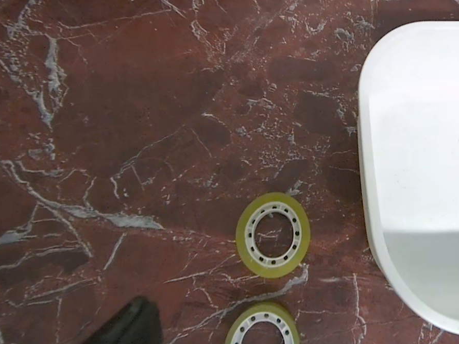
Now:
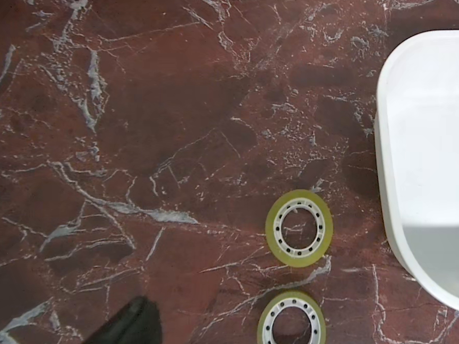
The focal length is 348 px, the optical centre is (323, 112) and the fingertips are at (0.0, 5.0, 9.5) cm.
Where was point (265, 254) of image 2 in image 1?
[235, 263]
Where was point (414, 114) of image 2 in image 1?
[399, 111]
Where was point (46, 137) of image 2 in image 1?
out of view
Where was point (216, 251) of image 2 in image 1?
[182, 259]
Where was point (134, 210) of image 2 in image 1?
[92, 214]
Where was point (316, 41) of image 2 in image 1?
[297, 33]
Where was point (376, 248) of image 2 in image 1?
[357, 256]
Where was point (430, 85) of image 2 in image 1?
[417, 80]
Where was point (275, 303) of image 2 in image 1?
[246, 317]
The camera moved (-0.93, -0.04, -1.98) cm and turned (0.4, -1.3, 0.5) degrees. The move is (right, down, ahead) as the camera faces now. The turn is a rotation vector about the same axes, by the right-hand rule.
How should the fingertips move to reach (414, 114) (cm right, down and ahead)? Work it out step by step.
In image 1: (399, 111)
Lens distortion: small
Without the rotation = (399, 111) rotated by (-0.4, 1.3, -0.5) degrees = (407, 113)
Shift in x = 407 - 414 = -7 px, too small to triangulate
Depth by eye ≈ 28.4 cm
Right of the camera = (x - centre x) × depth / focal length = (414 - 323) × 28.4 / 348 = 7.4 cm
Down from the camera = (y - centre y) × depth / focal length = (114 - 112) × 28.4 / 348 = 0.2 cm
Offset = (right, down, depth) - fingertips = (7.4, 0.2, 28.4) - (0.0, 5.0, 9.5) = (7.4, -4.8, 18.9) cm
Would closing now pinch that exact spot? no
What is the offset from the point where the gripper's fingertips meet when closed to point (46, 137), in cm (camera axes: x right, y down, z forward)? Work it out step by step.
In image 1: out of view, so can't triangulate
Depth by eye ≈ 25.9 cm
Right of the camera ≈ -20.7 cm
Down from the camera ≈ 1.7 cm
Offset = (right, down, depth) - fingertips = (-20.7, 1.7, 25.9) - (0.0, 5.0, 9.5) = (-20.7, -3.3, 16.4) cm
Would closing now pinch that exact spot? no
